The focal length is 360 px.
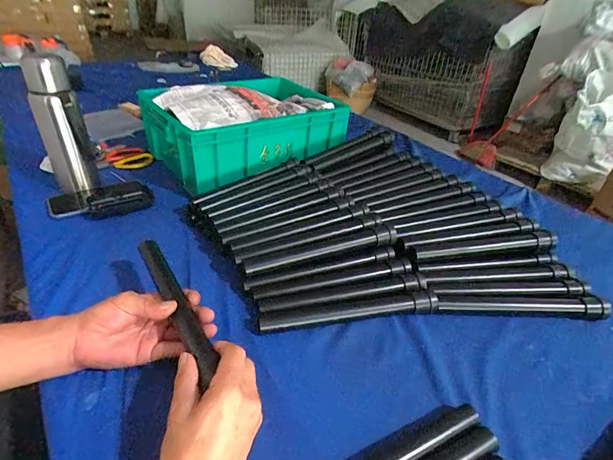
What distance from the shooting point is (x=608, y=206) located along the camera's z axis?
1748 millimetres

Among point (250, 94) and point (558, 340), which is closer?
point (558, 340)

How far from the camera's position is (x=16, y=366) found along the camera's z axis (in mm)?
356

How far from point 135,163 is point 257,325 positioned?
52.1 centimetres

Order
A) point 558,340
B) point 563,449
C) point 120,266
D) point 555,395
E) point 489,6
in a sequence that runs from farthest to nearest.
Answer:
point 489,6 > point 120,266 > point 558,340 > point 555,395 > point 563,449

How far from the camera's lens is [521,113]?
2.38 meters

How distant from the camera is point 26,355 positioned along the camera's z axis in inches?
14.22

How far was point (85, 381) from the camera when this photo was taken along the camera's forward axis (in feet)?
1.27

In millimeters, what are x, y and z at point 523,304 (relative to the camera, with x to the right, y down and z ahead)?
(312, 108, 517)

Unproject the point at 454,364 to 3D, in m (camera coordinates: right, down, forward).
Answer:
(0.182, 0.165, 0.440)

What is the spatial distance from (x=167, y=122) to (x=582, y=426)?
2.424 feet

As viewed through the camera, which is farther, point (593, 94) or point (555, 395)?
point (593, 94)

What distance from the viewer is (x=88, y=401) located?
0.38 m

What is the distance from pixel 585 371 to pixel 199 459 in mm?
457

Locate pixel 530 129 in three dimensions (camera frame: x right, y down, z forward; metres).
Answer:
(1.528, -0.688, 2.450)

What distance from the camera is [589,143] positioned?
2059mm

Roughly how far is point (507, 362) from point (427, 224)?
25.3 cm

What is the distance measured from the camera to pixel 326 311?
47.9 cm

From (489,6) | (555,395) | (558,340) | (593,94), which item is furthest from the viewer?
(593,94)

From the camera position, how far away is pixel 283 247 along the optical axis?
1.798 feet

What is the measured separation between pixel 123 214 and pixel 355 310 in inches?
17.62

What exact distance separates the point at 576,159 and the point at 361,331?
2337mm

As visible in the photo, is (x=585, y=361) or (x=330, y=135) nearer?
(x=585, y=361)
